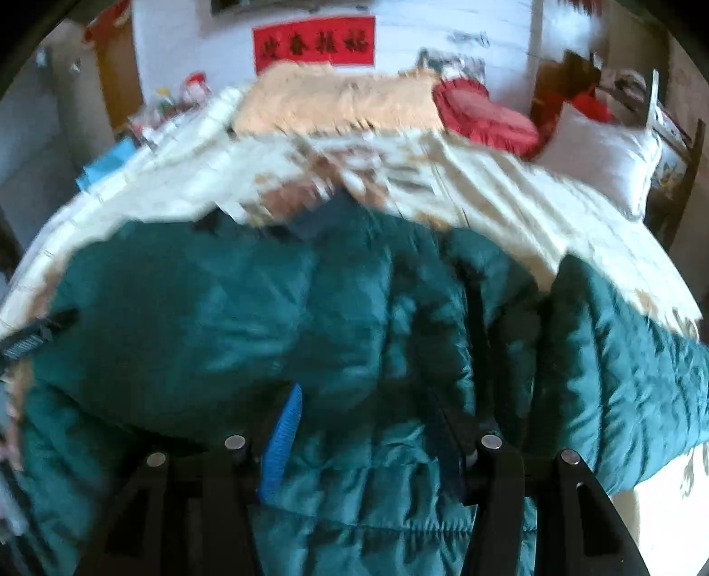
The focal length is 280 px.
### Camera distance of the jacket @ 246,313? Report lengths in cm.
Roughly 14.7 cm.

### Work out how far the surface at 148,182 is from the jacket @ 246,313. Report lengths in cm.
Estimated: 56.4 cm.

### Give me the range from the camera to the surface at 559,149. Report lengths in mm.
Roughly 585 mm.

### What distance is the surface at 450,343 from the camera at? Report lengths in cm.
About 12.8 cm.

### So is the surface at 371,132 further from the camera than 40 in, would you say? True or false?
False.

